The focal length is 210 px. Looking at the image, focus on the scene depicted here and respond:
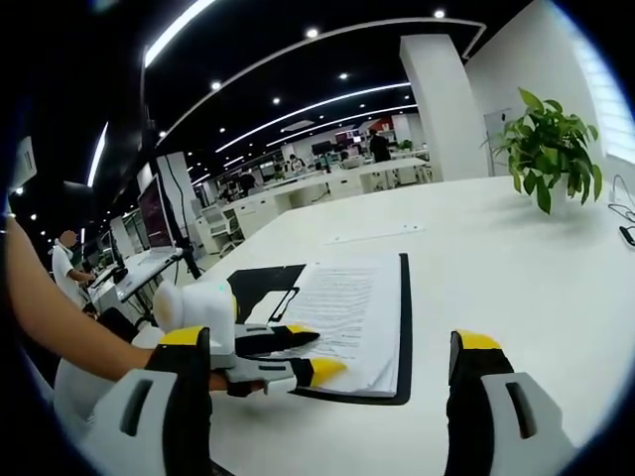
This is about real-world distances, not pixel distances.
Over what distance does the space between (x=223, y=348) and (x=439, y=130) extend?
286.0cm

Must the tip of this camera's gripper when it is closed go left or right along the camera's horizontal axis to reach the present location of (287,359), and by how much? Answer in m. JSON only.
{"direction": "left", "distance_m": 0.044}

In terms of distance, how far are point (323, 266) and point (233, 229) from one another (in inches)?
123.41

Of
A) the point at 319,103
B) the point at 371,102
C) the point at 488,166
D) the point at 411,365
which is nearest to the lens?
the point at 411,365

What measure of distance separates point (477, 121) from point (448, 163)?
0.784 metres

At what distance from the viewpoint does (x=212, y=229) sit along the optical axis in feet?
10.379

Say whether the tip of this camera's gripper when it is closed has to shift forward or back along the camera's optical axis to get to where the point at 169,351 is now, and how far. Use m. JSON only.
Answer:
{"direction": "back", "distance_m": 0.056}

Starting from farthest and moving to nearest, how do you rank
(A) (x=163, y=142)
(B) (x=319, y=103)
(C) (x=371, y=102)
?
(C) (x=371, y=102), (B) (x=319, y=103), (A) (x=163, y=142)

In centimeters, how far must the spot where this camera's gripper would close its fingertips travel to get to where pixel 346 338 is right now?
14.3

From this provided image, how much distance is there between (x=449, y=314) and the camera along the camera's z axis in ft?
0.794

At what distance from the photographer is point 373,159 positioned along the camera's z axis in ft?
14.416

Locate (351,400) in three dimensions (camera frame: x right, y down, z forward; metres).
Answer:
(0.027, 0.168, 0.177)

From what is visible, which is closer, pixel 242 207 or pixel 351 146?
pixel 242 207

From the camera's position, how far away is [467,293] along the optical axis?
0.865ft

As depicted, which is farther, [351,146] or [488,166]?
[351,146]

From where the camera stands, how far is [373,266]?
40.3 centimetres

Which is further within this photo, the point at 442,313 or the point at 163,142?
the point at 163,142

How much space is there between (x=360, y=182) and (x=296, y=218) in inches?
60.69

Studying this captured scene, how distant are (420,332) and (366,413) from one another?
125 mm

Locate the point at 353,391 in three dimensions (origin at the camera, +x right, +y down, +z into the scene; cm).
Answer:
(2.9, 15.7, 18.0)

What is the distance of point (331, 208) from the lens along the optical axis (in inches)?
39.36

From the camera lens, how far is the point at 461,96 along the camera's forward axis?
1.753m

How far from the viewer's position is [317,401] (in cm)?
18.5

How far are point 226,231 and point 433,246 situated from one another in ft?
10.585

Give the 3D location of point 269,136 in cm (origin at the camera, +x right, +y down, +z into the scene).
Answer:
(-165.5, -311.0, 539.9)

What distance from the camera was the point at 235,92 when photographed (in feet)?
9.626

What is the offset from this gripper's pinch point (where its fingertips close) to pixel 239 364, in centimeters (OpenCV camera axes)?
(-8.4, 5.1, 3.3)
